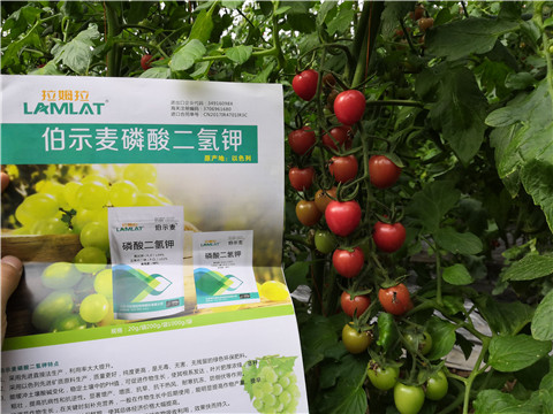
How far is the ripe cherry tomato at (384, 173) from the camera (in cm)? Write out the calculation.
Edges: (382, 155), (382, 188)
True size ≈ 3.2 cm
Size in pixels = 188 - 155 = 33 px
Focal length ≈ 430 px
Distance = focal length × true size / size in pixels = 430 × 3.2 / 33 = 41.7 cm
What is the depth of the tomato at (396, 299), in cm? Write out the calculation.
Edges: (378, 299), (411, 299)
True size ≈ 3.0 cm
Size in pixels = 411 - 378 = 33 px
Distance = focal length × true size / size in pixels = 430 × 3.0 / 33 = 39.1 cm
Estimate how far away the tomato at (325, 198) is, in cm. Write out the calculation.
Edges: (335, 187), (318, 209)
True size ≈ 2.8 cm
Size in pixels = √((335 - 318)² + (209 - 187)²) = 28 px
Distance = focal length × true size / size in pixels = 430 × 2.8 / 28 = 43.0 cm
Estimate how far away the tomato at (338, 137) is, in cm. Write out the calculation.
Edges: (321, 137), (352, 137)
True size ≈ 3.2 cm
Size in pixels = 352 - 321 = 31 px
Distance = focal length × true size / size in pixels = 430 × 3.2 / 31 = 44.4 cm
